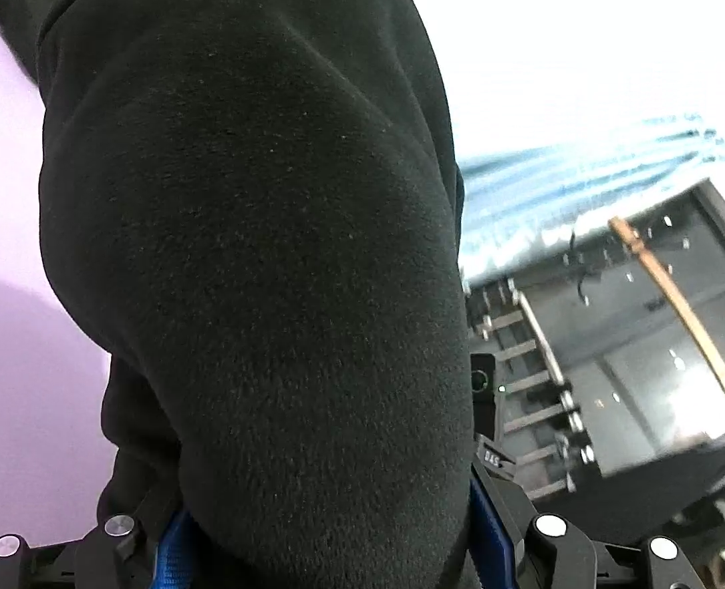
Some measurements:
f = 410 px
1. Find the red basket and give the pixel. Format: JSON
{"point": null}
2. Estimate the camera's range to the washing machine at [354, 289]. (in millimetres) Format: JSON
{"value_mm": null}
3. What's the depth to the point at [643, 469] in millimetres? Format: JSON
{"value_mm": 1009}
4. Point to the black fleece garment. Format: JSON
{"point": [260, 259]}
5. Are the camera and the point at [597, 325] less than 600 millimeters apart? Format: JSON
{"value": false}
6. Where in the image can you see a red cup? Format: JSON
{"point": null}
